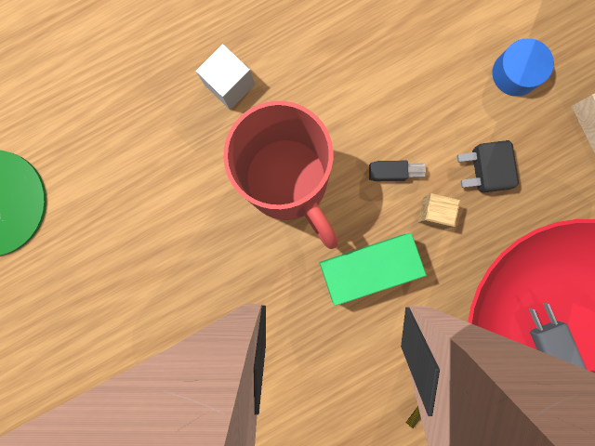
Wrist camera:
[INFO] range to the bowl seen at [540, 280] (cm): 35.6
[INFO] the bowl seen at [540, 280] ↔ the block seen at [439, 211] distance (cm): 10.8
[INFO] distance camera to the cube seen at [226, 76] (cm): 34.8
